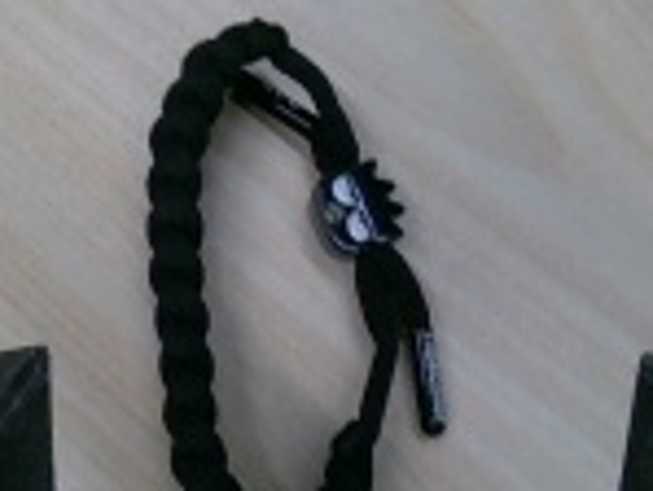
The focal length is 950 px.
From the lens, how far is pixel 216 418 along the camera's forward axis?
0.145 m

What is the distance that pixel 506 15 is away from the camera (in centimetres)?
17.9

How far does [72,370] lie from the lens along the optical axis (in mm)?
153

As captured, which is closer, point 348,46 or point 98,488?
point 98,488

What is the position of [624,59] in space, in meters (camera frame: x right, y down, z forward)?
(0.053, -0.033, 0.179)

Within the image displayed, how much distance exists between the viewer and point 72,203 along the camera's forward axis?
6.33 inches

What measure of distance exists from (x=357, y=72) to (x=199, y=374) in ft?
0.204

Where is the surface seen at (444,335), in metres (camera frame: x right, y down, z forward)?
(0.020, 0.015, 0.162)

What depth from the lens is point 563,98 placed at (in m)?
0.176

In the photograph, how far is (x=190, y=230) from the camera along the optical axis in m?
0.151

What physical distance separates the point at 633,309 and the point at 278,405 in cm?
6.3

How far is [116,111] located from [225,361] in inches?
1.88

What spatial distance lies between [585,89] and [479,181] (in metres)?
0.026

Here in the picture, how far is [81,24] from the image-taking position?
0.557 ft

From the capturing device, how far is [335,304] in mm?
161

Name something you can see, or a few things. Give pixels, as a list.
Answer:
- black braided bracelet (269, 287)
